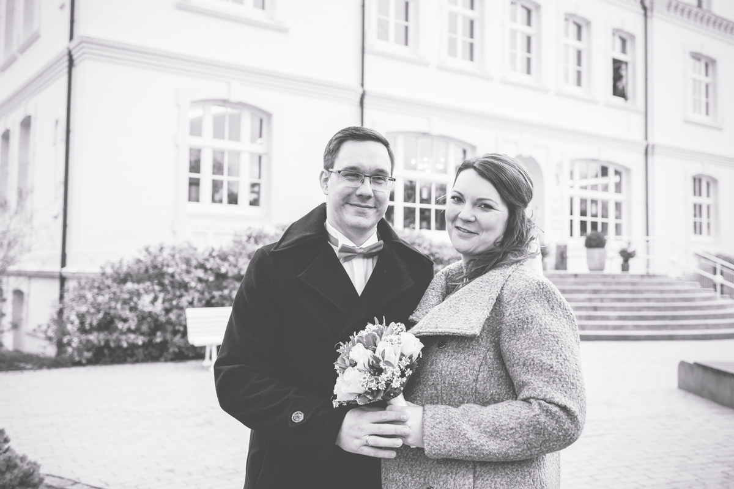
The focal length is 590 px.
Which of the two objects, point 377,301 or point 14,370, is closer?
point 377,301

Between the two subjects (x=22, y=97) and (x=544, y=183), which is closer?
(x=22, y=97)

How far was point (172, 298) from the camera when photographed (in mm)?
8641

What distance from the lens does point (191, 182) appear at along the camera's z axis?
36.8 ft

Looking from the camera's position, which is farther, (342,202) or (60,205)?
(60,205)

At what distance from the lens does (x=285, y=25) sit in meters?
12.0

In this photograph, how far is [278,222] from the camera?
38.9 feet

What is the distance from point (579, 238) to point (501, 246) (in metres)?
16.1

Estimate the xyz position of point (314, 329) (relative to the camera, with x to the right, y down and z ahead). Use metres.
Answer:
(-0.18, 0.29, 2.01)

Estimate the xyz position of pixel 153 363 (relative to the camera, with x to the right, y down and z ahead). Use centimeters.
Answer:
(-299, 167, 831)

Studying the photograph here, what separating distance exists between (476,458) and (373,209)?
2.99 ft

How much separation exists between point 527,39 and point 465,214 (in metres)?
16.2

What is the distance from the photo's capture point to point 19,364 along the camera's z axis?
8617mm

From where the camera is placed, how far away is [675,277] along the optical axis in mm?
16484

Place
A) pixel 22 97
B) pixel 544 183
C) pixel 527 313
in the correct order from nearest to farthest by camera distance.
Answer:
pixel 527 313 → pixel 22 97 → pixel 544 183

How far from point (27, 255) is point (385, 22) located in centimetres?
923

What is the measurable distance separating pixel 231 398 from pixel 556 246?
15.2 m

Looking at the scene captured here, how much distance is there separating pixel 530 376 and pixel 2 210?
40.4 ft

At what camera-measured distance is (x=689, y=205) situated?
18688 millimetres

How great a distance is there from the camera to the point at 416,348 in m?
1.69

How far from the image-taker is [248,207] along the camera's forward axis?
11.8 meters

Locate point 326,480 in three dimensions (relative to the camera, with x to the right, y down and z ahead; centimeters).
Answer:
(-13, 77, 194)

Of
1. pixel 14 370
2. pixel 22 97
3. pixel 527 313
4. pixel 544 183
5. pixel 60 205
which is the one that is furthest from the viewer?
pixel 544 183
